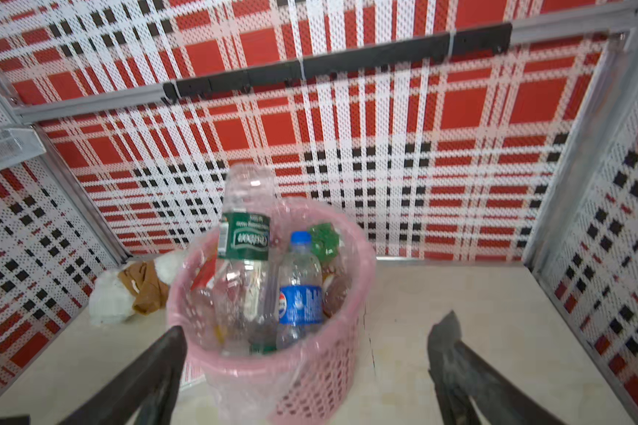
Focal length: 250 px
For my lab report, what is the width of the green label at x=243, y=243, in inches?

2.4 in

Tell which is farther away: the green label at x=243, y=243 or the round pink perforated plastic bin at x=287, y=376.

the green label

